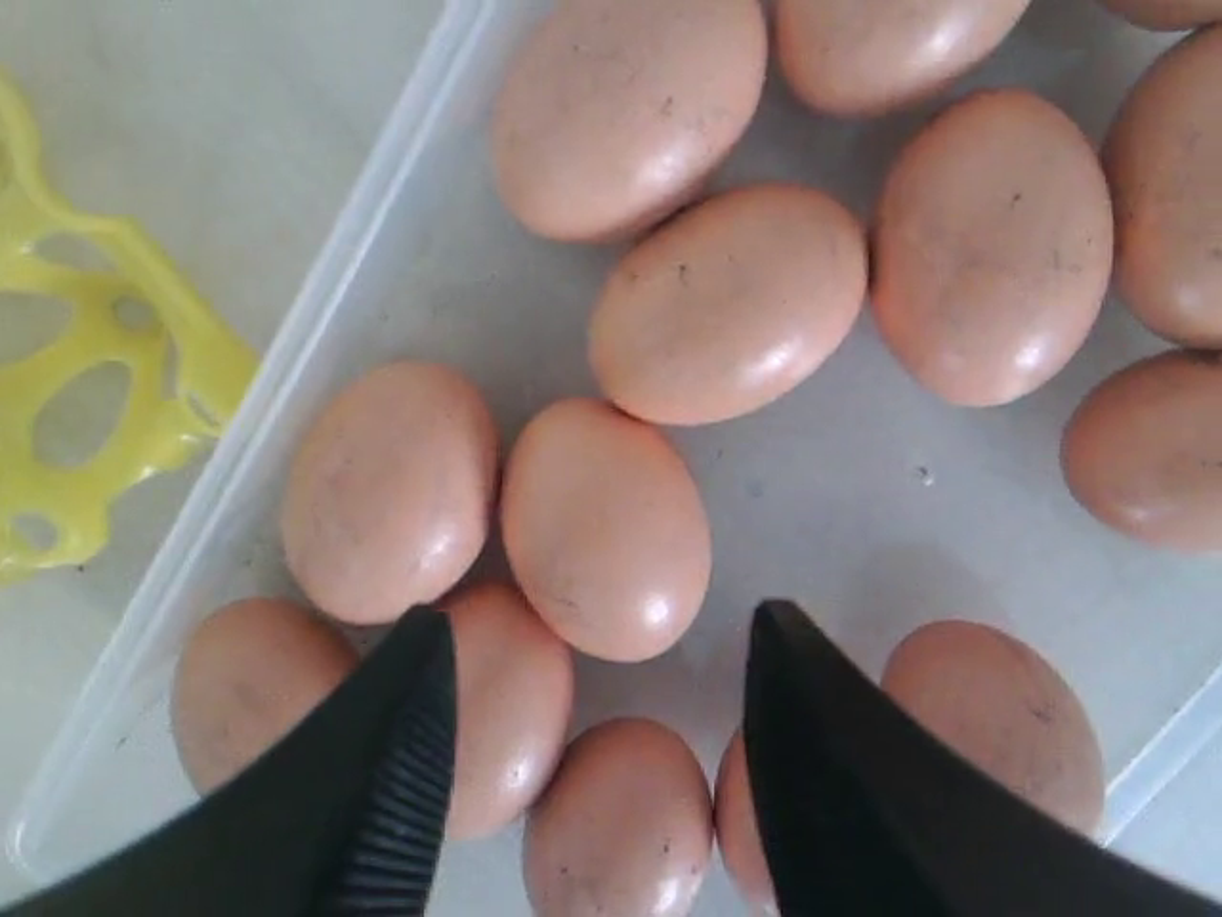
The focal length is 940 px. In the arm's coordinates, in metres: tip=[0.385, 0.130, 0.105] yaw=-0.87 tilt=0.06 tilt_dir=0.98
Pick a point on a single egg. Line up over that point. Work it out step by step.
Single egg: pixel (606, 530)
Spot straight below the gripper: (606, 501)
Error right in the picture ≈ 0.000 m
Error up in the picture ≈ -0.006 m
Picture right, in the arm's axes = (cos(yaw), sin(yaw)) = (cos(-0.87), sin(-0.87)) = (0.645, -0.764)
Picture up, in the arm's axes = (-sin(yaw), cos(yaw)) = (0.764, 0.645)
Move = error right · picture right + error up · picture up = 0.000 · (0.645, -0.764) + (-0.006) · (0.764, 0.645) = (-0.005, -0.004) m
Target = tip + move = (0.385, 0.130) + (-0.005, -0.004) = (0.380, 0.126) m
Length of the move = √((-0.005)² + (-0.004)²) = 0.006 m
Lined up to begin with (within 0.02 m)? 0.006 < 0.02, so yes
